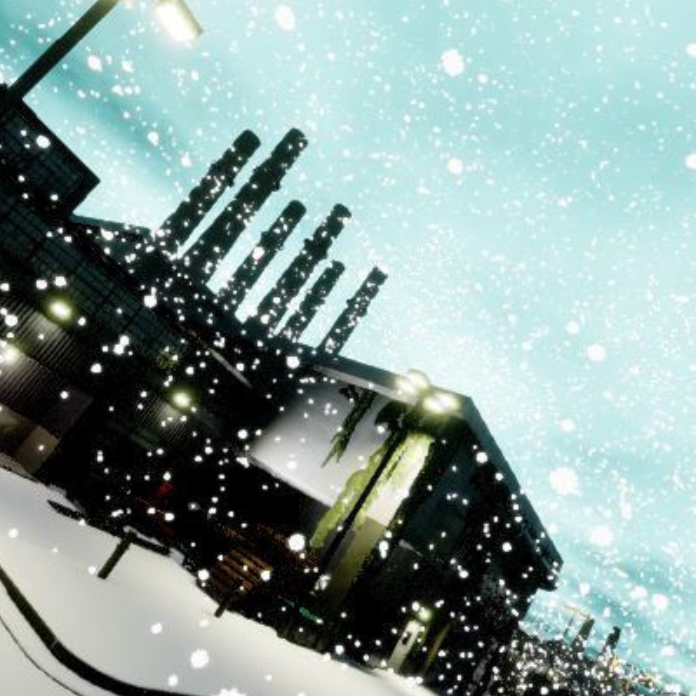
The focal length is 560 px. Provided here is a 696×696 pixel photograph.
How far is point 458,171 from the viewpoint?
11.9 feet

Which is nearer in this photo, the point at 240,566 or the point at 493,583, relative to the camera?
the point at 240,566

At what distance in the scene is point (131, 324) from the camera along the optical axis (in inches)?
859

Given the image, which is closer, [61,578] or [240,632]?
[61,578]

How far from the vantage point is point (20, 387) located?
69.5 ft

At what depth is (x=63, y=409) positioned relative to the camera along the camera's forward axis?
21616 mm

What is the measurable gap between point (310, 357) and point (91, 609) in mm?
17146

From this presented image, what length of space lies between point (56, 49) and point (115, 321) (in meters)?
12.6

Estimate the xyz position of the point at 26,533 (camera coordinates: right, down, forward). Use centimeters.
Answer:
(-743, 441, 1304)

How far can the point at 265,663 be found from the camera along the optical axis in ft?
42.9

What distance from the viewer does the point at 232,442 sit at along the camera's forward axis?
87.7 feet

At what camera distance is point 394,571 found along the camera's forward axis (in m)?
22.7

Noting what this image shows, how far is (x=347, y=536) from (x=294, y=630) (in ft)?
26.9

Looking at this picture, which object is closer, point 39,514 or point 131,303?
point 39,514

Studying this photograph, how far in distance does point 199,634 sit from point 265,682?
6.35ft

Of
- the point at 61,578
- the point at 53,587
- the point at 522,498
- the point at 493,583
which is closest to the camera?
the point at 53,587

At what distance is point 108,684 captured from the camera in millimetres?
7712

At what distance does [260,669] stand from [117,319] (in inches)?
547

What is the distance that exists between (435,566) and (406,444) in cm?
633

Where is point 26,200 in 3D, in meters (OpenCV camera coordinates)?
(-9.82, -4.34, 18.57)

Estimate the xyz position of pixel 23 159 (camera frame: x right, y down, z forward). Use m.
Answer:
(-11.21, -6.36, 21.17)

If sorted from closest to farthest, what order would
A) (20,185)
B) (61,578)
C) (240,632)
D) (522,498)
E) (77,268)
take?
(61,578), (240,632), (20,185), (77,268), (522,498)

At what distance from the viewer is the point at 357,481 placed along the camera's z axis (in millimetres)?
22072
